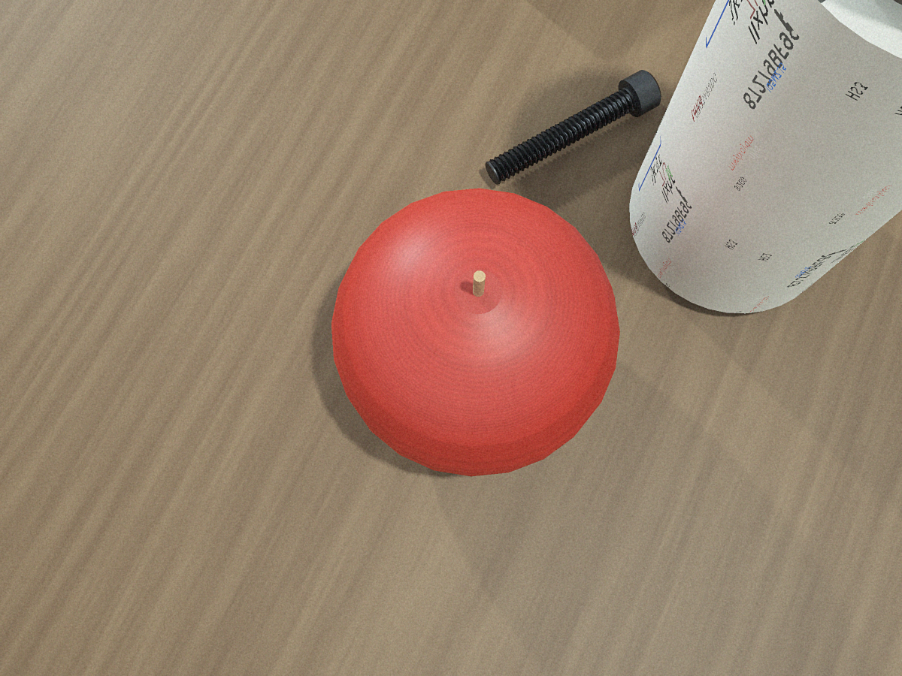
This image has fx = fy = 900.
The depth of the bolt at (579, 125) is 27.2 cm.
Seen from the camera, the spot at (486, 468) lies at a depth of 21.5 cm.
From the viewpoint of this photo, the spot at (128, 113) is 28.4 cm away.
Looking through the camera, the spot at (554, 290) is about 20.1 cm away.
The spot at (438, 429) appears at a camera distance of 20.3 cm.
